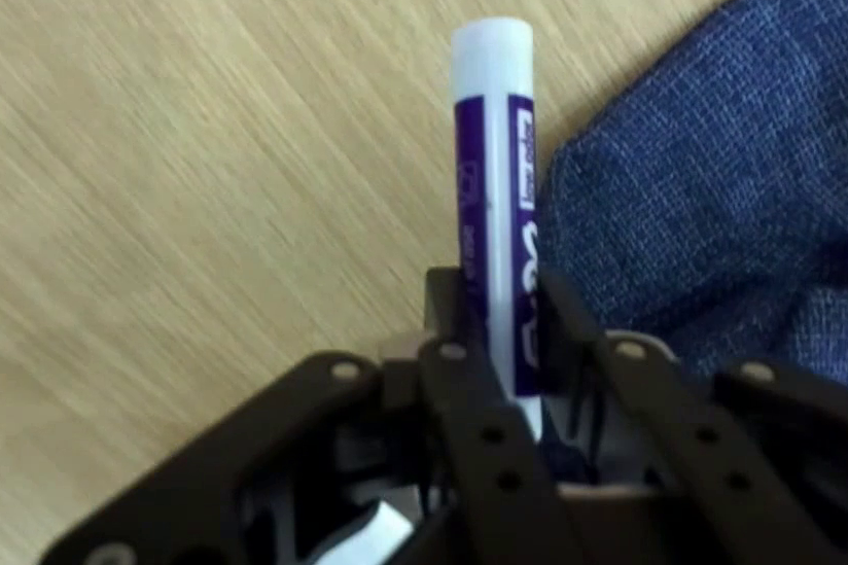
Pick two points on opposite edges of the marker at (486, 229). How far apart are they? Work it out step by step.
Real span: about 1.6 cm
Opposite edges: (459, 231), (536, 228)
Span in pixels = sqrt((536 - 459)^2 + (231 - 228)^2) = 77 px
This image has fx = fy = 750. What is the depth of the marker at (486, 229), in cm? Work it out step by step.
Depth = focal length * real span / span in pixels = 750 * 1.6 / 77 = 15.6 cm
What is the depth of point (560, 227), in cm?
28.0
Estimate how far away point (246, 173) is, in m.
0.277
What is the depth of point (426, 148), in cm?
27.7
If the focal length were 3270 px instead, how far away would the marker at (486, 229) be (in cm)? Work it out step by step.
Depth = focal length * real span / span in pixels = 3270 * 1.6 / 77 = 67.9 cm
